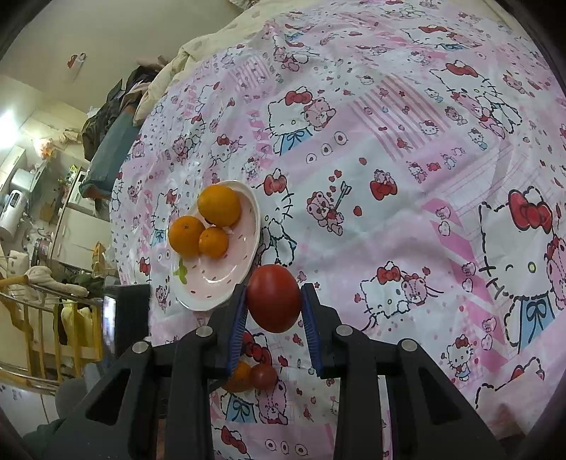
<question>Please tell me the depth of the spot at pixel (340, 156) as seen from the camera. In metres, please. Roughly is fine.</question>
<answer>around 0.22 m</answer>
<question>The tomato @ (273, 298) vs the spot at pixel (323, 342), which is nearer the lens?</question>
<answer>the spot at pixel (323, 342)</answer>
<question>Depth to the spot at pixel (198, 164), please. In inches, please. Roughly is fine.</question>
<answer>around 16 in</answer>
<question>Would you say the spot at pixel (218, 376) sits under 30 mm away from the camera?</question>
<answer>no</answer>
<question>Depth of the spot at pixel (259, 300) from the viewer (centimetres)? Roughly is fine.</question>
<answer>around 11 cm</answer>
